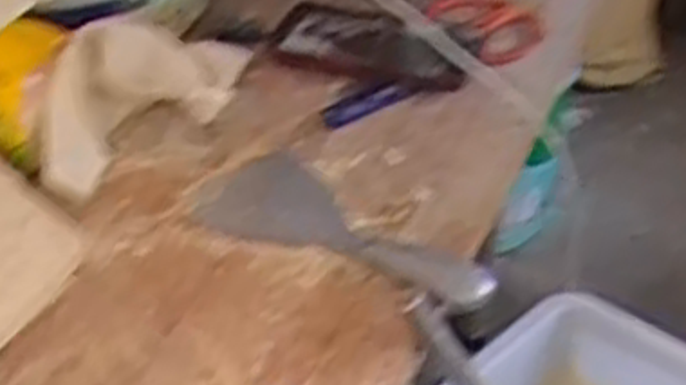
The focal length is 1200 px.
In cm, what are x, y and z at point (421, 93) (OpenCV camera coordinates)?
(5.7, -7.2, 88.0)

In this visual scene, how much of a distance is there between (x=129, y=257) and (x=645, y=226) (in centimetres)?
91.0

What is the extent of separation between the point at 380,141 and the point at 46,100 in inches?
9.19

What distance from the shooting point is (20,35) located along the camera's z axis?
858mm

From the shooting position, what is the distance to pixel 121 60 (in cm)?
87.9

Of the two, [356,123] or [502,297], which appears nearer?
[356,123]

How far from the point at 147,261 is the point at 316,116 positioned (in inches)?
7.51

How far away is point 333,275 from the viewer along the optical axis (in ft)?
2.479

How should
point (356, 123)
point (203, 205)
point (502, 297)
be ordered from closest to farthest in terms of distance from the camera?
point (203, 205) → point (356, 123) → point (502, 297)

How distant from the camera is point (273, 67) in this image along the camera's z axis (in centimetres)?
92.5

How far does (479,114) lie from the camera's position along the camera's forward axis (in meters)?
0.849

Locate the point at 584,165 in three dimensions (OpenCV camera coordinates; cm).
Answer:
(30.7, -3.4, 155.1)

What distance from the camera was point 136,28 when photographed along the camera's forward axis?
2.852 ft

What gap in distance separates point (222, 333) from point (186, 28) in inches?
13.66

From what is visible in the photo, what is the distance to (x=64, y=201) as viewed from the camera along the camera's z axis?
803 millimetres

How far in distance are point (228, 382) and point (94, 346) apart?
8.7 cm

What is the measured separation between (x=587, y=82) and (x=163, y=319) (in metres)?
1.236

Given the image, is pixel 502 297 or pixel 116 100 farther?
pixel 502 297

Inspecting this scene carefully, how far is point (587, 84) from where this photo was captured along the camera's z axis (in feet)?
5.991

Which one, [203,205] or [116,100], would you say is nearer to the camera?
[203,205]

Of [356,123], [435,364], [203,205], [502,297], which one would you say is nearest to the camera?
[435,364]

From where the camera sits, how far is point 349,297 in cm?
73.0

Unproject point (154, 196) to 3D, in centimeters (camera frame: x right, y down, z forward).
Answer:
(-12.9, 0.2, 81.6)
